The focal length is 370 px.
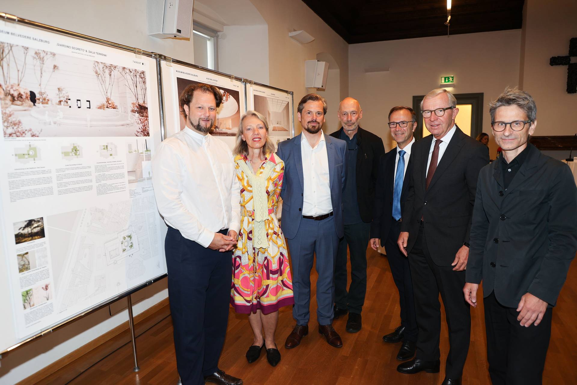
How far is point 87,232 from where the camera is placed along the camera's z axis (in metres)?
2.02

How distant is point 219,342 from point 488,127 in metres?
8.06

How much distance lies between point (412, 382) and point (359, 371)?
1.19ft

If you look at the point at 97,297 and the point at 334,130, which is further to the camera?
the point at 334,130

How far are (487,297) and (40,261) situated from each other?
7.32 ft

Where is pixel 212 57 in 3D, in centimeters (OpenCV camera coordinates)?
(-109, -192, 528)

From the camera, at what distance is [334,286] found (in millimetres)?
3021

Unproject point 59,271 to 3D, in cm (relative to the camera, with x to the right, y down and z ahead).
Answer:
(-117, 40, 188)

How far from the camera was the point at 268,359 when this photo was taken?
8.95 feet

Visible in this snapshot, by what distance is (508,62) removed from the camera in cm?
814

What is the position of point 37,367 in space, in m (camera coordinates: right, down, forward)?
(-1.74, 1.21, 2.56)

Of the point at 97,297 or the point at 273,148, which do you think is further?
the point at 273,148

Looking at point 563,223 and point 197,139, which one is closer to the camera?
point 563,223

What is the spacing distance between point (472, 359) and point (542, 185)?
68.3 inches

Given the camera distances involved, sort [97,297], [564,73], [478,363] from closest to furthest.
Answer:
1. [97,297]
2. [478,363]
3. [564,73]

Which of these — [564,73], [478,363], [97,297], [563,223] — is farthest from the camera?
[564,73]

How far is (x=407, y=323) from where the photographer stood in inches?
112

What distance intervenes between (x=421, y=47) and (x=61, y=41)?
846 cm

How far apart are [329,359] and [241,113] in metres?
2.35

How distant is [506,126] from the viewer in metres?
1.71

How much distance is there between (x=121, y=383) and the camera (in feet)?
8.33

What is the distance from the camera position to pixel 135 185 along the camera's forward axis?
2320 millimetres

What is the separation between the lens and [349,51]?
9273 mm
